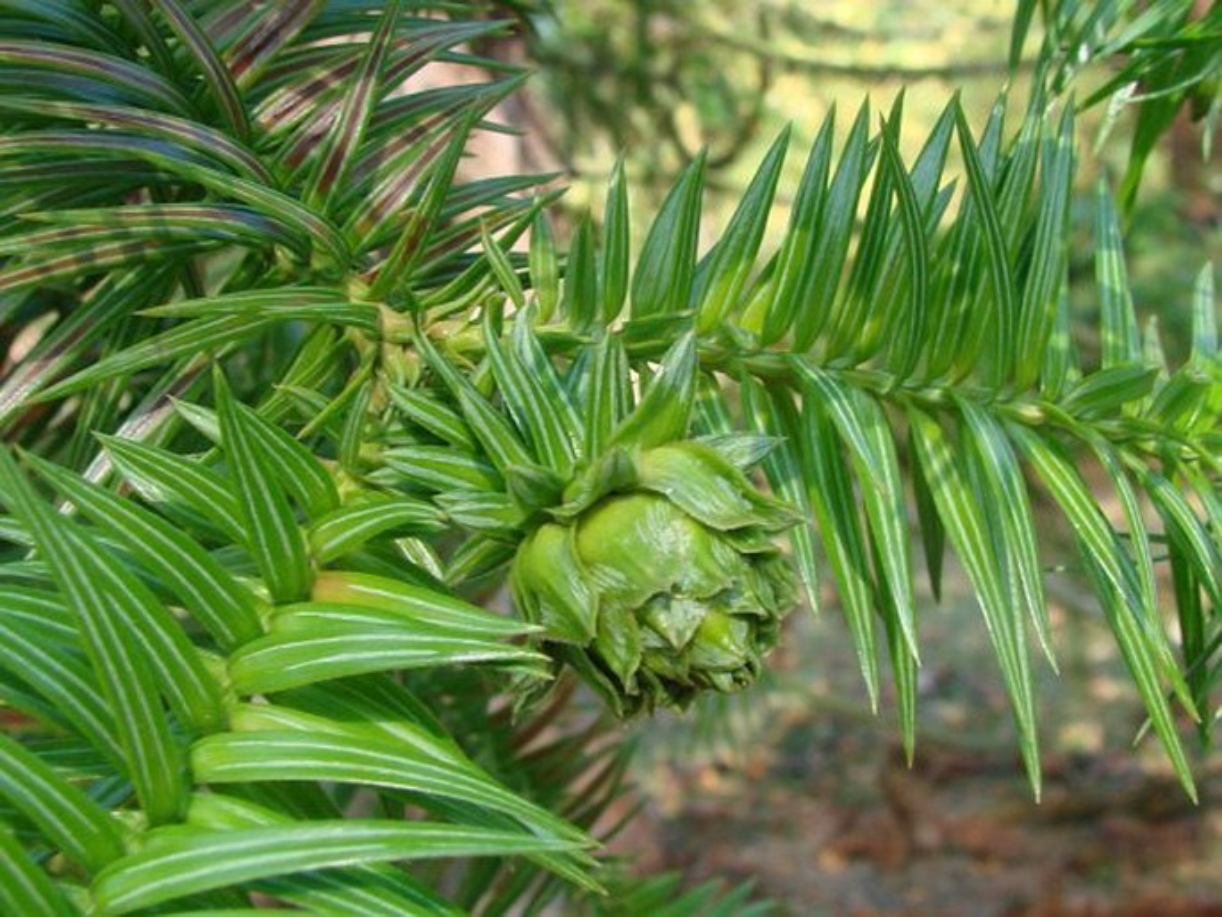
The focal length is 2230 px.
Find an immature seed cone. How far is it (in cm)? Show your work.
Location: (659, 578)
Opposite edges: (534, 621), (791, 521)
Apparent size = √((791 - 534)² + (621 - 521)²) = 276 px
Physical size ≈ 3.0 cm
Depth = focal length × physical size / apparent size = 2230 × 3.0 / 276 = 24.2 cm
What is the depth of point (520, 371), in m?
0.251
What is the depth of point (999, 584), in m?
0.272
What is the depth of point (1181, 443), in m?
0.295
